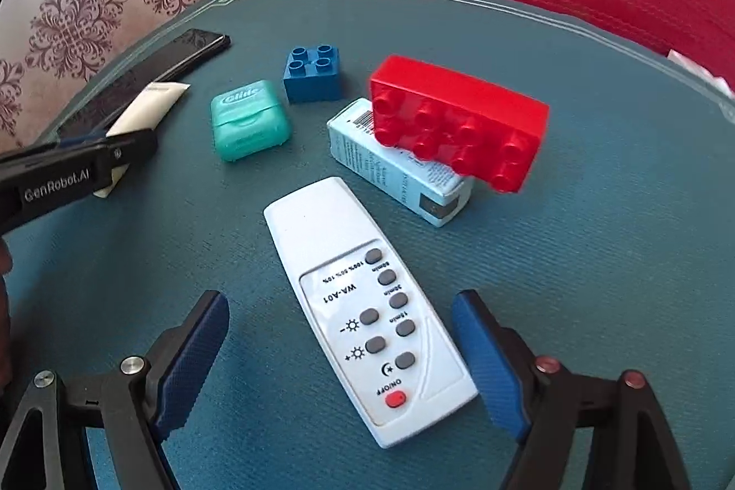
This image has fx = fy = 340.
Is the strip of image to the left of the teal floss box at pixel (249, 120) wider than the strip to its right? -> No
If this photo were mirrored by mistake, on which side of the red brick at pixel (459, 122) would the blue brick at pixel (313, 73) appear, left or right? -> Right
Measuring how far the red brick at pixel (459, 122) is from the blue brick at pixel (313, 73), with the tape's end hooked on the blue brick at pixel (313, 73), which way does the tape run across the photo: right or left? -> Right
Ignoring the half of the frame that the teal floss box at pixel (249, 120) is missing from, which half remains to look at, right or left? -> Left
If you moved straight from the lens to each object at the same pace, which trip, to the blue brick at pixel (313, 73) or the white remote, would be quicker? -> The white remote
